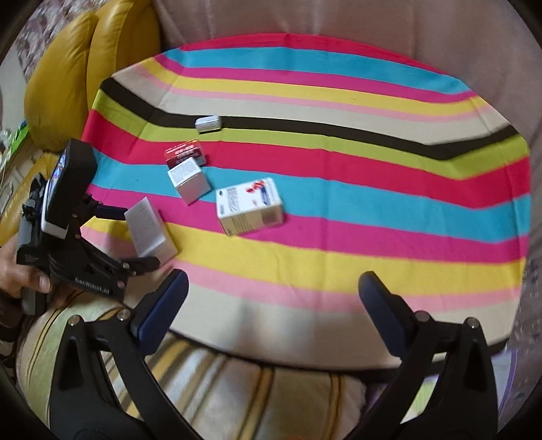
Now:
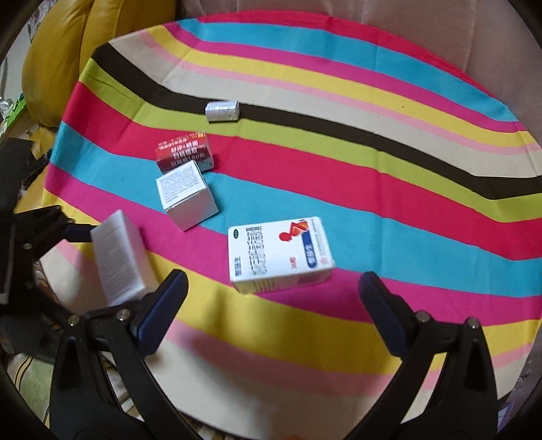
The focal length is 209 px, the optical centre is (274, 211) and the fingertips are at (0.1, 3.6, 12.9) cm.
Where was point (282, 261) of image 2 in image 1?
[248, 203]
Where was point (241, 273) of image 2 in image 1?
[224, 213]
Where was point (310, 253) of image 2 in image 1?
[266, 197]
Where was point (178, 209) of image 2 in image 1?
[184, 186]
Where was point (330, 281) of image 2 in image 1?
[288, 223]
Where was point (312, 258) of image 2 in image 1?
[267, 200]
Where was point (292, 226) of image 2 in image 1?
[254, 184]
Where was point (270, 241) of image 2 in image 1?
[241, 194]
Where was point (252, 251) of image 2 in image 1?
[230, 201]
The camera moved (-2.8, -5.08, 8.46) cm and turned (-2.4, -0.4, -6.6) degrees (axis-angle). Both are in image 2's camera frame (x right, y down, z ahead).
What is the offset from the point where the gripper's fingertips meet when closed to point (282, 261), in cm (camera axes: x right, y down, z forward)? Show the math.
Same point in image 1: (248, 203)
Lens distortion: small
Without the rotation = (248, 203) rotated by (2.4, 0.4, 6.6) degrees = (251, 191)
Shift in y = 191 - 261 = -70 px
Pixels from centre = 191 - 211 = -20 px
Depth = (focal length * move down - pixels from centre * move ahead) / shift = (209 * (-5.08) - (-20) * 8.46) / (-70) = (-1061.72 - (-169.2)) / (-70) = -892.52 / (-70) = 12.8 cm
Right of the camera: about 0.5 cm
Down from the camera: about 3.2 cm
From the fingertips = (right, down, depth) - fingertips = (0.5, 3.2, 12.8) - (0.1, 3.6, 12.9) = (0.4, -0.4, -0.1) cm
Between the fingers? yes
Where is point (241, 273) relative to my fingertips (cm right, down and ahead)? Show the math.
Same point in image 1: (224, 213)
Lens distortion: small
Without the rotation = (224, 213) rotated by (2.4, 0.4, 6.6) degrees = (226, 199)
Shift in y = 199 - 273 = -74 px
Pixels from centre = 199 - 211 = -12 px
Depth = (focal length * move down - pixels from centre * move ahead) / shift = (209 * (-5.08) - (-12) * 8.46) / (-74) = (-1061.72 - (-101.52)) / (-74) = -960.2 / (-74) = 13.0 cm
Right of the camera: about -2.1 cm
Down from the camera: about 4.0 cm
From the fingertips = (right, down, depth) - fingertips = (-2.1, 4.0, 13.0) - (0.1, 3.6, 12.9) = (-2.2, 0.4, 0.1) cm
Between the fingers? maybe
